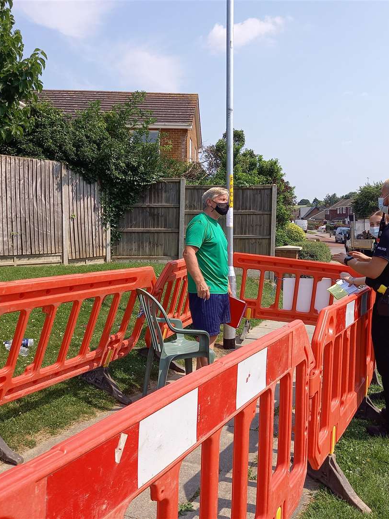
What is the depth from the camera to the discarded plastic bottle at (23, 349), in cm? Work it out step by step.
Edge pixels: (3, 344), (34, 341)
True size across the view ≈ 31.1 cm
Size in the image = √((34 − 3)² + (344 − 341)²) = 31 px
Focal length ≈ 500 px
Depth = focal length × true size ÷ size in the image = 500 × 31.1 ÷ 31 = 501.6 cm
